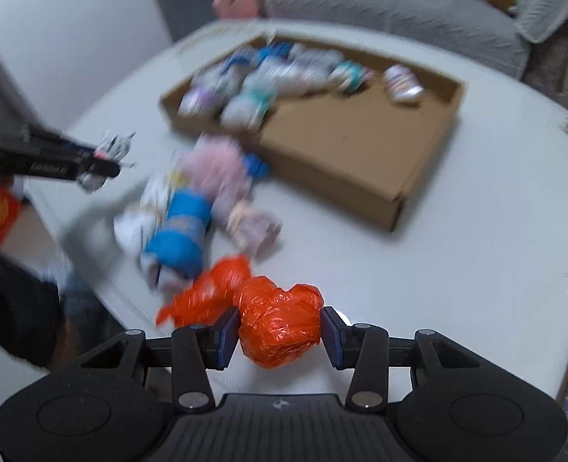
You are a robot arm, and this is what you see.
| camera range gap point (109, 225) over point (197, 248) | 76 mm. |
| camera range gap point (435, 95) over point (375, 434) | 289 mm. |
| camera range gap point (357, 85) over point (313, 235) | 99 mm. |
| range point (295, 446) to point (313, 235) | 229 mm. |
